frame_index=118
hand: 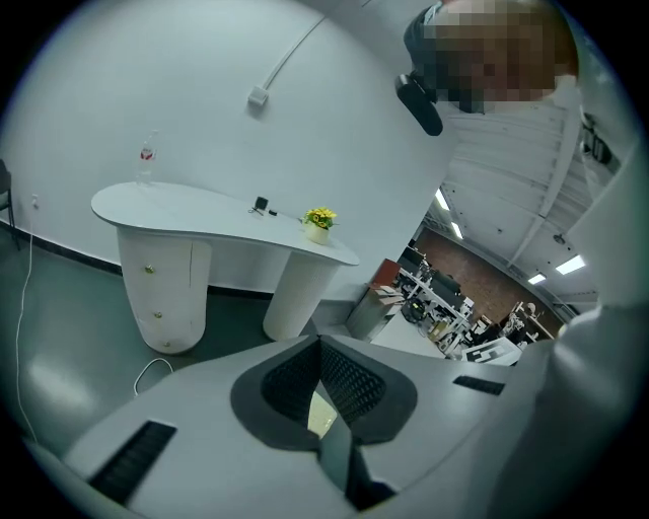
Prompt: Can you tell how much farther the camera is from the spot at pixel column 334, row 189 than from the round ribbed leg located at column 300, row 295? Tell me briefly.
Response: Estimated 22.1 centimetres.

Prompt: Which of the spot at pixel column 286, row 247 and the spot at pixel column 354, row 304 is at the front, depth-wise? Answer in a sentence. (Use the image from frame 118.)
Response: The spot at pixel column 286, row 247 is nearer the lens.

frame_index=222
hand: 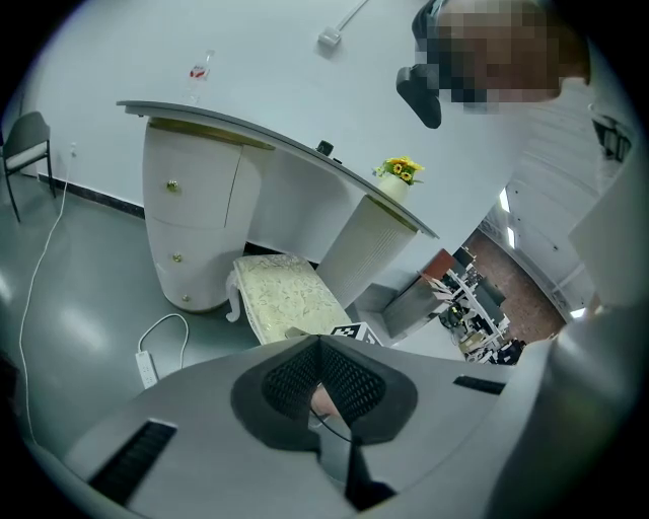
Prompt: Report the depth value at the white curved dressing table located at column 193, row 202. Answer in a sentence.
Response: It's about 28.1 centimetres away.

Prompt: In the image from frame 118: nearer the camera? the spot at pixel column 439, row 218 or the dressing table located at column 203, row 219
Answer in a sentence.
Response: The dressing table located at column 203, row 219 is in front.

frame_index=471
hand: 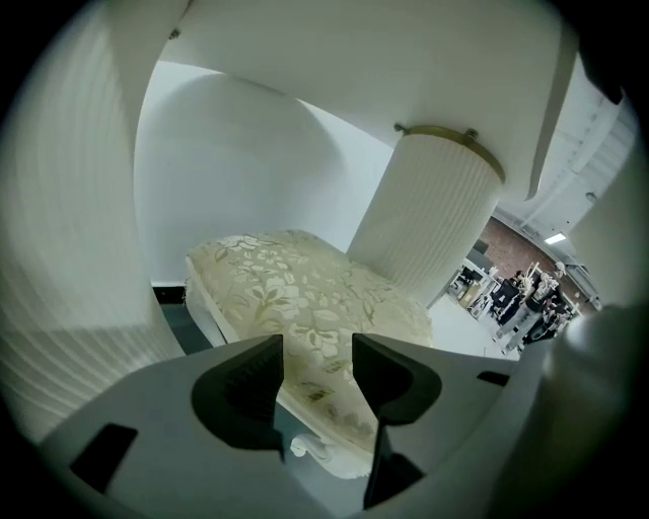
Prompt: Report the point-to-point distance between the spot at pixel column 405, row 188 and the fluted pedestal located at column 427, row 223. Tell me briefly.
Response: About 8.2 centimetres apart.

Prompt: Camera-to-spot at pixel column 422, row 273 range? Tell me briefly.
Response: Looks like 28.4 centimetres.

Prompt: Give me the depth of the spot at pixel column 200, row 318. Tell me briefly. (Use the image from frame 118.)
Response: 62.3 centimetres, roughly.

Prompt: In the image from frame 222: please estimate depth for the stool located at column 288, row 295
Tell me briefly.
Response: Looks like 41.0 centimetres.

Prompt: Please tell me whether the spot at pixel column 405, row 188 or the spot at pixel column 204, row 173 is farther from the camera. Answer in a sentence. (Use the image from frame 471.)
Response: The spot at pixel column 204, row 173 lies farther out.

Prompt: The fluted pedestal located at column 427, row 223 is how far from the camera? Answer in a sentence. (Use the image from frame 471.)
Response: The fluted pedestal located at column 427, row 223 sits about 24.9 centimetres away.

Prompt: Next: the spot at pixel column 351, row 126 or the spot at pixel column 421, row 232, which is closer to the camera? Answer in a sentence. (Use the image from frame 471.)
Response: The spot at pixel column 421, row 232 is in front.

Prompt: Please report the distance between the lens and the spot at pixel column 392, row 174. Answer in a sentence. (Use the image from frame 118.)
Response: Its depth is about 115.8 centimetres.

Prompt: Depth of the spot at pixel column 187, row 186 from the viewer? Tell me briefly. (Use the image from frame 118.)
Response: Around 61.5 centimetres.

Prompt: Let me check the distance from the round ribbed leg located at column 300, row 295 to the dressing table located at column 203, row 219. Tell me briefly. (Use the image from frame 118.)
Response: Around 57.5 centimetres.

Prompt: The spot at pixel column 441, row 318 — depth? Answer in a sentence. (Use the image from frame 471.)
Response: The spot at pixel column 441, row 318 sits about 169.7 centimetres away.

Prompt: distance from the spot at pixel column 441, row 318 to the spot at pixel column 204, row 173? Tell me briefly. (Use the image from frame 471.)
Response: Straight line: 258.8 centimetres.

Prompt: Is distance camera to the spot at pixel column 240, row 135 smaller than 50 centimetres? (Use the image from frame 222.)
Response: Yes

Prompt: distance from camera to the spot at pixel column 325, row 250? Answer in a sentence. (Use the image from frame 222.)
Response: That's 110.7 centimetres.

